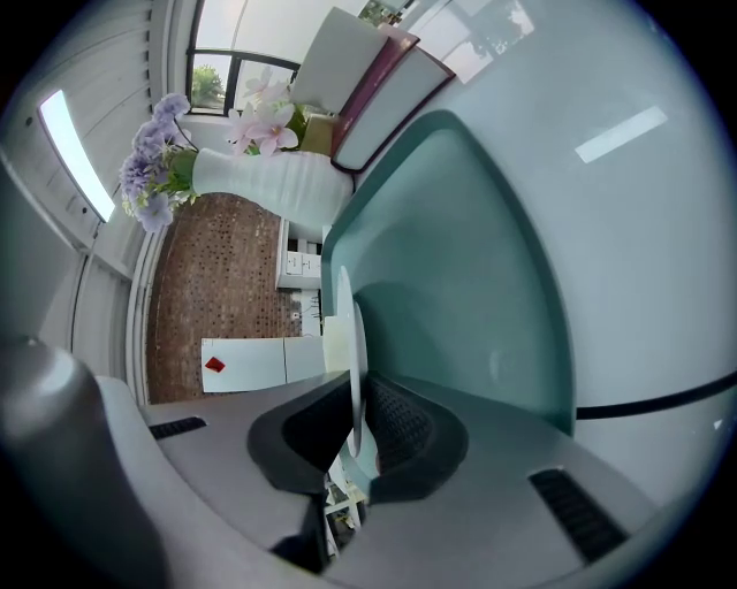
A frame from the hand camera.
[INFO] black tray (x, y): not in the image
[INFO] camera range gap pixel [377, 166] over the green tray at [460, 265]: 5.0 centimetres
[INFO] pixel [494, 216] distance from lens: 7.6 centimetres
[INFO] range pixel [297, 245] to pixel [461, 324]: 294.8 centimetres
